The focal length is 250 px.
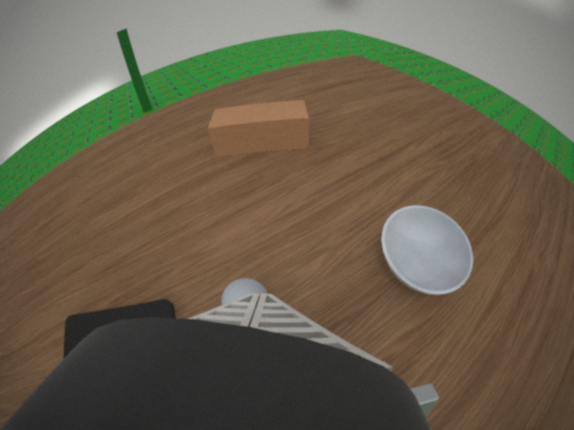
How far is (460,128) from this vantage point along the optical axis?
397 mm

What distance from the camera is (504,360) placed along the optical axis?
14.8 cm

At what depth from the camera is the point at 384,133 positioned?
0.377 meters

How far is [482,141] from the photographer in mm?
372

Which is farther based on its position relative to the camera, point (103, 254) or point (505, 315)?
point (103, 254)

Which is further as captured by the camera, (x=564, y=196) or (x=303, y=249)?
(x=564, y=196)

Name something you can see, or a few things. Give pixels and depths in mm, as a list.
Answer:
- box [259, 128]: 324 mm
- bowl [427, 250]: 233 mm

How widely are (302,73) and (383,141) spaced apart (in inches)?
13.80

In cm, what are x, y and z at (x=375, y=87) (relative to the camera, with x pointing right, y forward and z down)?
(20.7, 51.0, -30.0)

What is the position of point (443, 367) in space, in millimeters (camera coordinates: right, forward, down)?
(137, 160, 134)

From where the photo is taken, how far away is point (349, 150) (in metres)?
0.350

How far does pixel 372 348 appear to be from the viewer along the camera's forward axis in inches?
7.14

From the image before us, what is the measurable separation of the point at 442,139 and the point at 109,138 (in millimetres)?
677

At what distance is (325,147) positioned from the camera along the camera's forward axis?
0.356 metres

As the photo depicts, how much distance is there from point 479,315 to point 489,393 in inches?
3.21

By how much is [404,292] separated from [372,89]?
473 millimetres

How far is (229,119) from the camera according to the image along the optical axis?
1.064 ft
